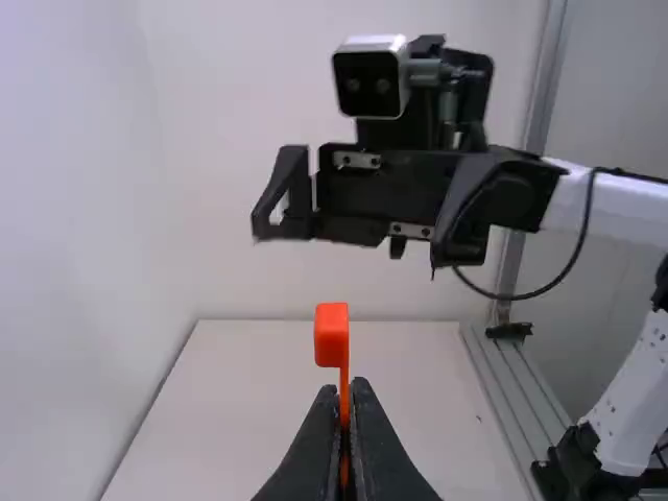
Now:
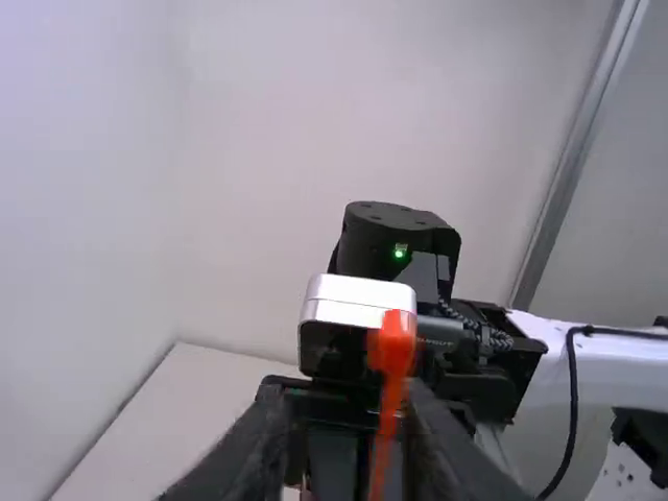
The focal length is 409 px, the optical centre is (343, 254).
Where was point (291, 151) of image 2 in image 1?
[267, 110]
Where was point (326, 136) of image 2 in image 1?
[298, 87]
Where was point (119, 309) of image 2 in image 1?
[135, 295]
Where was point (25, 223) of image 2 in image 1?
[25, 223]
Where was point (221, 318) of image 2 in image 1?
[235, 289]
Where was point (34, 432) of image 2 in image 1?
[86, 416]
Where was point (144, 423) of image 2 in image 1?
[184, 395]
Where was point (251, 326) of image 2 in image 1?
[264, 290]
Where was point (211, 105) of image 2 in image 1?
[178, 79]
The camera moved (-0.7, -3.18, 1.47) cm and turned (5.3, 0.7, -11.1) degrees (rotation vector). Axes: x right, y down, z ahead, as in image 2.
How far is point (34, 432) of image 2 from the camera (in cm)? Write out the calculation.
In image 1: (86, 416)
Lens distortion: small
Without the rotation = (86, 416) rotated by (-5.3, -0.7, 11.1) degrees = (38, 406)
Disparity in y = 406 - 432 = -26 px
Pixels from centre = 406 - 254 = 152 px
Depth = (focal length · move down - pixels from centre · move ahead) / disparity = (409 · (-3.18) - 152 · 1.47) / (-26) = (-1300.62 - 223.44) / (-26) = -1524.06 / (-26) = 58.6 cm
